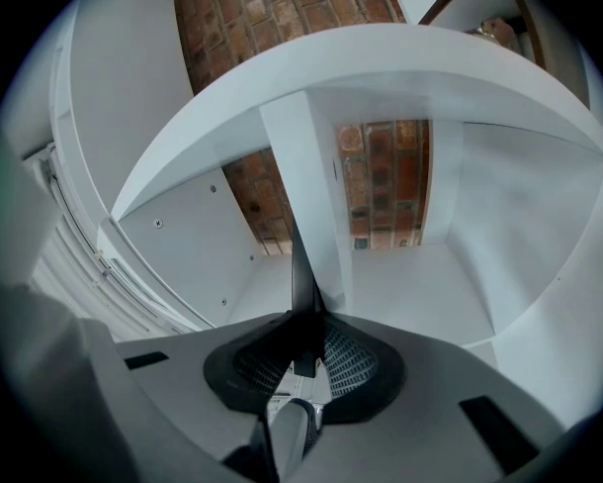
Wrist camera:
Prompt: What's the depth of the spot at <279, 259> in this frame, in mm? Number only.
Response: 384

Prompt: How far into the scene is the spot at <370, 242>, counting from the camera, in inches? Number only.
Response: 16.1

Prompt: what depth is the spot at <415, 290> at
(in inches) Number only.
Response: 8.3

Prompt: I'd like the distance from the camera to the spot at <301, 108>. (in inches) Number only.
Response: 1.2

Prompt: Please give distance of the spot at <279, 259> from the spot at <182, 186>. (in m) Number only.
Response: 0.267

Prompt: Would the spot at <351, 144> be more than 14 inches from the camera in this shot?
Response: nope

